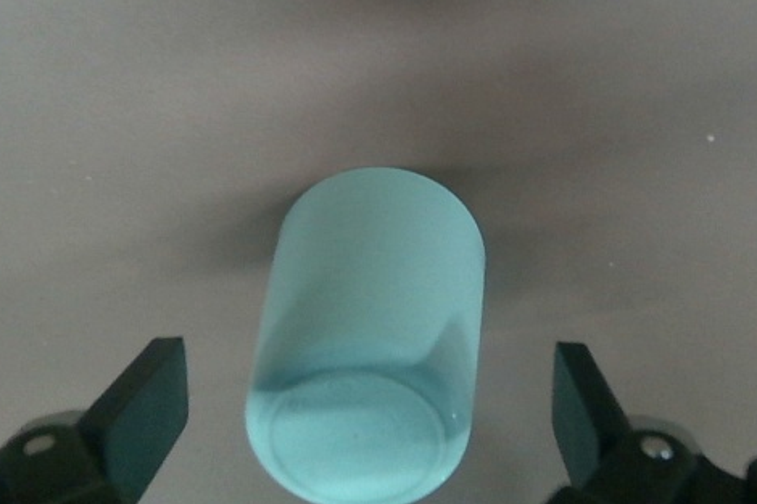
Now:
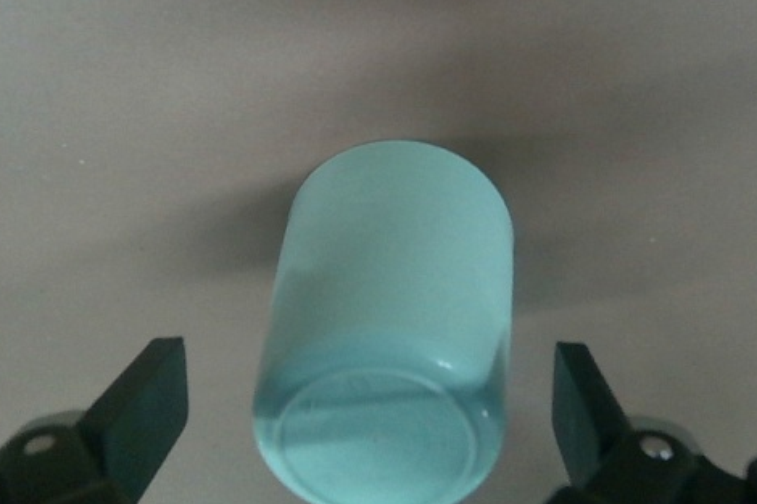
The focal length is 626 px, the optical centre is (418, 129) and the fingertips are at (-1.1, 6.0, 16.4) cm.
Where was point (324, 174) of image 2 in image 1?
[313, 198]
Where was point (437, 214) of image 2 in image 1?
[415, 238]
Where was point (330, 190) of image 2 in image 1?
[320, 211]
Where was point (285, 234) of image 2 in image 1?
[276, 251]
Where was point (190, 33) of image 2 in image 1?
[195, 64]
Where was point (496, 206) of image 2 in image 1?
[470, 230]
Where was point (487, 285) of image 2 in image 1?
[459, 301]
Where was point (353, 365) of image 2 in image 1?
[337, 372]
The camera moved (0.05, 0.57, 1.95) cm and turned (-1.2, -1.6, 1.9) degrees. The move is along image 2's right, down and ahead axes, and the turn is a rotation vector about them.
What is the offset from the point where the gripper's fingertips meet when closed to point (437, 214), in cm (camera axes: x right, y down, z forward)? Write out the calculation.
In image 1: (415, 238)
Lens distortion: small
Corrected for the turn = (415, 238) rotated by (1.2, 1.6, -1.9) degrees = (436, 224)
Parallax in y = 224 − 214 = 10 px
Pixels from centre = 224 − 129 = 95 px
Depth = (focal length × move down − pixels from centre × move ahead) / parallax = (626 × 0.57 − 95 × 1.95) / 10 = (356.82 − 185.25) / 10 = 171.57 / 10 = 17.2 cm
Right of the camera = (x − centre x) × depth / focal length = (437 − 418) × 17.2 / 626 = 0.5 cm
Down from the camera = (y − centre y) × depth / focal length = (214 − 129) × 17.2 / 626 = 2.3 cm
From the fingertips = (right, down, depth) − fingertips = (0.5, 2.3, 17.2) − (-1.1, 6.0, 16.4) = (1.6, -3.7, 0.8) cm
Is that point where the fingertips would close? no
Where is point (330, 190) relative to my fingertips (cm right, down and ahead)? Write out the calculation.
In image 1: (320, 211)
Lens distortion: small, but the parallax is too slight for a reliable depth
Depth by eye ≈ 18.6 cm
Right of the camera = (x − centre x) × depth / focal length = (330 − 418) × 18.6 / 626 = -2.6 cm
Down from the camera = (y − centre y) × depth / focal length = (190 − 129) × 18.6 / 626 = 1.8 cm
From the fingertips = (right, down, depth) − fingertips = (-2.6, 1.8, 18.6) − (-1.1, 6.0, 16.4) = (-1.5, -4.2, 2.2) cm
Is that point where the fingertips would close? no
